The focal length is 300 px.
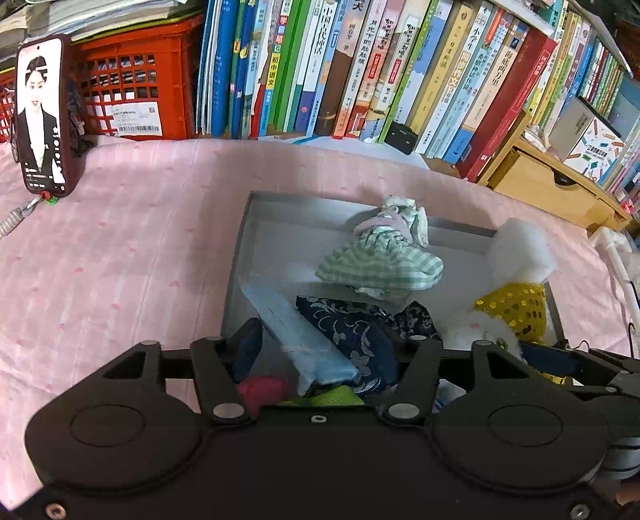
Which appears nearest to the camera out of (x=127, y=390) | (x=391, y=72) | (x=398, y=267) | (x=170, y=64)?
(x=127, y=390)

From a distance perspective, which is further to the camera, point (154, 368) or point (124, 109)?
point (124, 109)

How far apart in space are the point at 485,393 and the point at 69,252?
28.6 cm

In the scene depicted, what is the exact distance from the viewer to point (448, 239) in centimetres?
26.3

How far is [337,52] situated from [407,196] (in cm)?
17.0

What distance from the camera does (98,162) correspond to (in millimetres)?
243

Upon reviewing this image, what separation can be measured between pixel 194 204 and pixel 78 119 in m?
0.18

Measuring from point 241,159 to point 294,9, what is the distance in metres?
0.16

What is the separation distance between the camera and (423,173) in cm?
33.9

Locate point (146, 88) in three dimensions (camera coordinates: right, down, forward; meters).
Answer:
(-0.168, -0.159, 0.224)

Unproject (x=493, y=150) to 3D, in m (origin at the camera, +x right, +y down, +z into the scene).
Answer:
(0.224, -0.129, 0.319)

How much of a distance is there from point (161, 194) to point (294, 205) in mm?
123

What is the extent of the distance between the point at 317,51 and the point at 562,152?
36.9 centimetres

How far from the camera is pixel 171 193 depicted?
24.2 centimetres

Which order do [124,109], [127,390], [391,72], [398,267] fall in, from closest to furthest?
[127,390], [398,267], [124,109], [391,72]

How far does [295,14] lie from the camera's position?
21.0 centimetres

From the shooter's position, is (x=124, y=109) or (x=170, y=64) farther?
(x=124, y=109)

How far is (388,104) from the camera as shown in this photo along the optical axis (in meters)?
0.32

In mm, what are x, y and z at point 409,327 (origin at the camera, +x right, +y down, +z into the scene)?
(61, 51, 189)

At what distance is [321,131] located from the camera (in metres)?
0.34

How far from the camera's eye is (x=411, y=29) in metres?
0.23

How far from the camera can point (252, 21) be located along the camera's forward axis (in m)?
0.20

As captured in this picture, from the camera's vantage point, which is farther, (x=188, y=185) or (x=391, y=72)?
(x=391, y=72)
